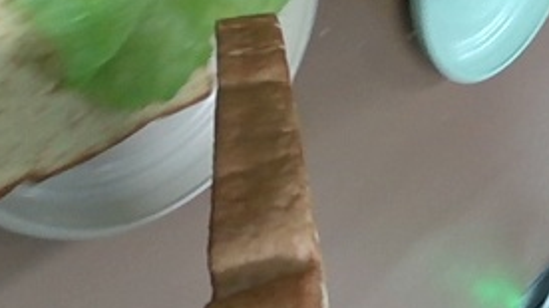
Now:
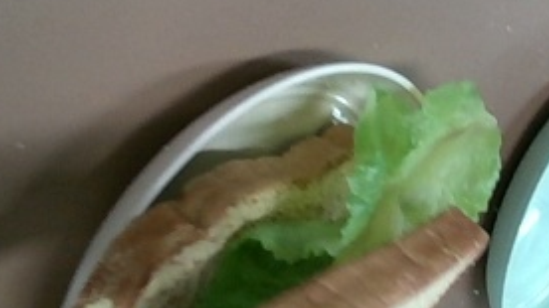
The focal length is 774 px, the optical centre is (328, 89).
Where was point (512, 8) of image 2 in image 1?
out of view
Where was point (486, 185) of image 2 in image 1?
out of view
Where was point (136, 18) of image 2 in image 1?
out of view
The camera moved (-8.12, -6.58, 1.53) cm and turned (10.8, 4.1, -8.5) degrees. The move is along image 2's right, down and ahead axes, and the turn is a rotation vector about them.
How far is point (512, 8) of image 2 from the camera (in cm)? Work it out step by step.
Match in image 1: out of view, so can't triangulate
Estimated depth ≈ 41.1 cm
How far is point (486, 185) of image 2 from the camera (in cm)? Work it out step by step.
Match in image 1: out of view, so can't triangulate
Estimated depth ≈ 32.8 cm
